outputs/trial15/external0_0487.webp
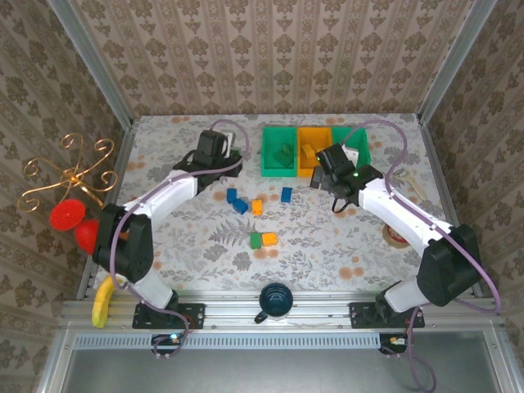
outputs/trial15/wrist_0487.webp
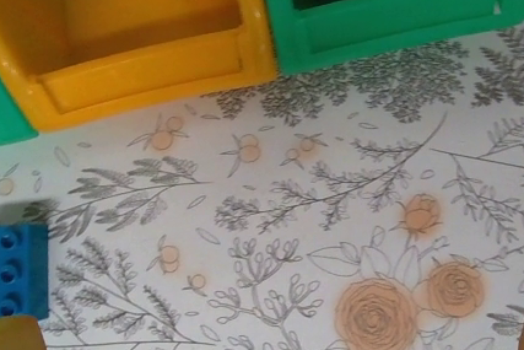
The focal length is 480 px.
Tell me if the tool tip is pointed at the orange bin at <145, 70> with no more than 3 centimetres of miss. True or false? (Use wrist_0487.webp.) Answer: false
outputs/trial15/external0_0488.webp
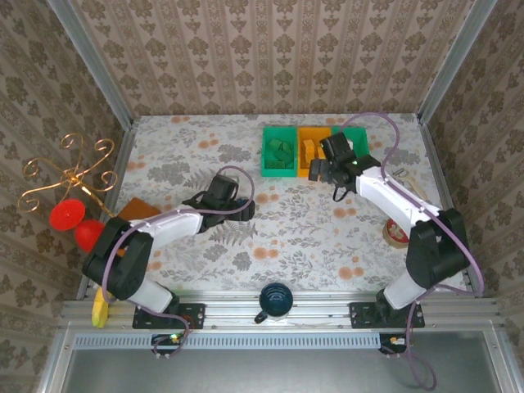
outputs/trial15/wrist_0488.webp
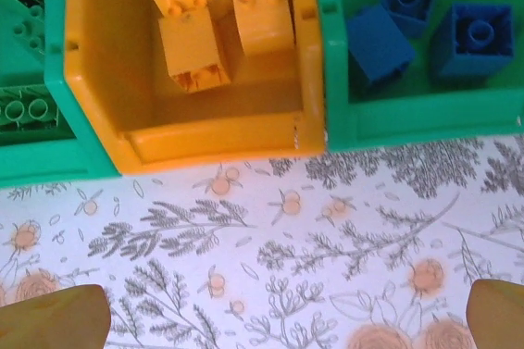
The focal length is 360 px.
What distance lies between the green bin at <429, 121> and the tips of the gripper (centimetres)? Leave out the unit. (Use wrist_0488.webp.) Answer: 14.0
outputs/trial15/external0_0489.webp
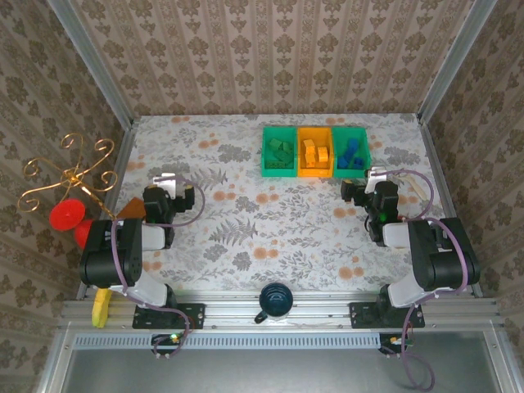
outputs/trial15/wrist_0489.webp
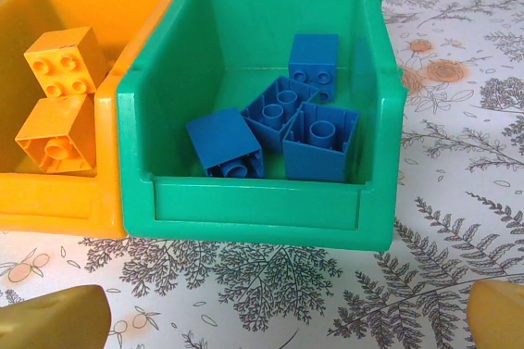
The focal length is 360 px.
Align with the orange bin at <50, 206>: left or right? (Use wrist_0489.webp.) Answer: left
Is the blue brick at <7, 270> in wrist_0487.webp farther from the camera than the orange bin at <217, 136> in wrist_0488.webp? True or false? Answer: true
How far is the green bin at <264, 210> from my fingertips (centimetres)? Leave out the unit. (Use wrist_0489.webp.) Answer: 6.9
